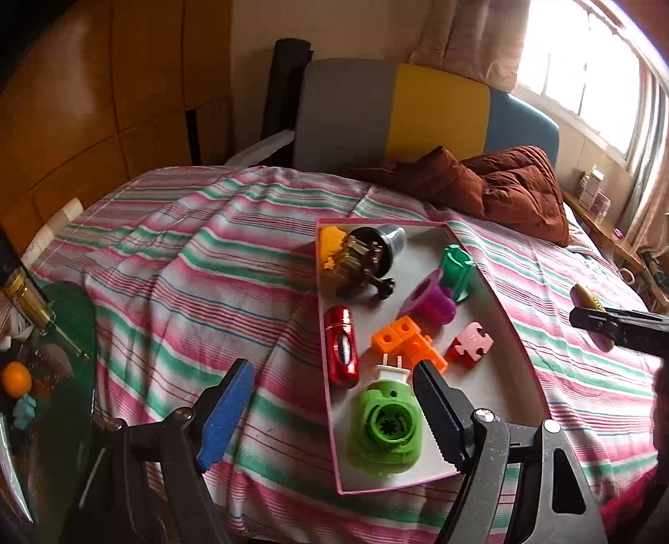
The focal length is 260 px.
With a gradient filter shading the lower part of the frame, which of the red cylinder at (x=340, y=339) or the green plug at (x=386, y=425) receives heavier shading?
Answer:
the green plug
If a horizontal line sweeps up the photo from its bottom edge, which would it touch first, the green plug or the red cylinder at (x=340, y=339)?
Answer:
the green plug
